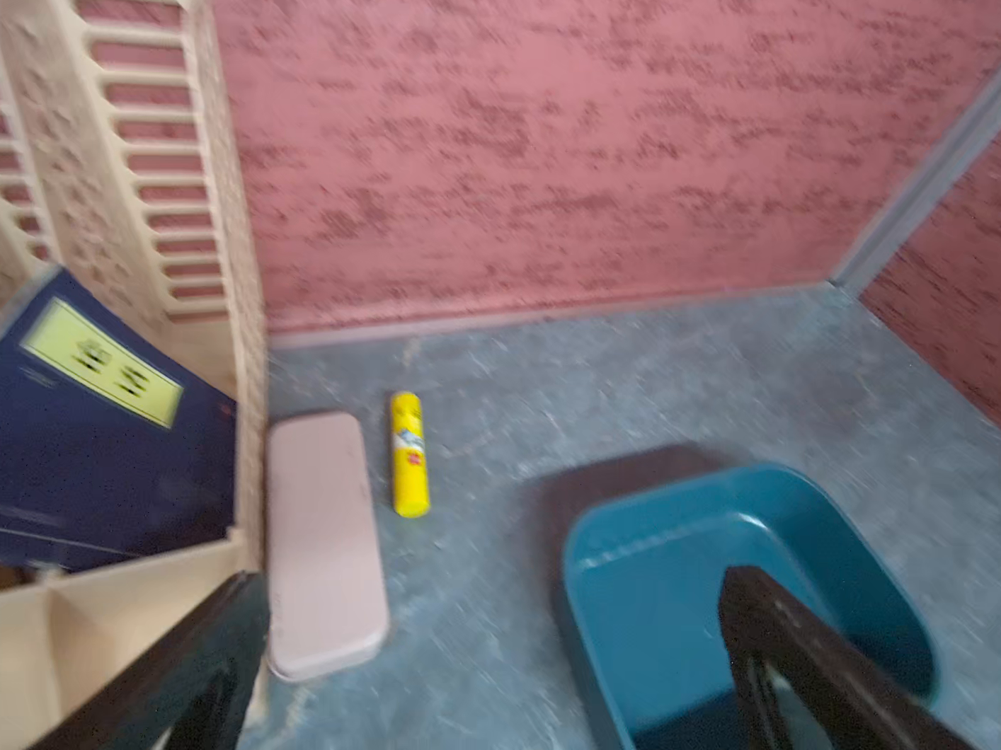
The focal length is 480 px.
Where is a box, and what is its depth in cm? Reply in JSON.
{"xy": [667, 561], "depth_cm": 38.5}
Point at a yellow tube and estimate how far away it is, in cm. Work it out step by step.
Pixel: (409, 452)
Endpoints: (404, 392), (412, 518)
Span in pixels = sqrt((412 - 404)^2 + (518 - 392)^2) = 126 px
Physical span: about 10.0 cm
Depth = focal length * physical span / span in pixels = 480 * 10.0 / 126 = 38.1 cm
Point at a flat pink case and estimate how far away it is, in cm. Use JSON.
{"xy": [324, 547], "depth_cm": 31.9}
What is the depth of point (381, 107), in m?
0.380
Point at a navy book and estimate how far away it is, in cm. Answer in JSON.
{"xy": [56, 429], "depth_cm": 24.7}
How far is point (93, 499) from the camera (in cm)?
25.2
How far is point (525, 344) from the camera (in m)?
0.529
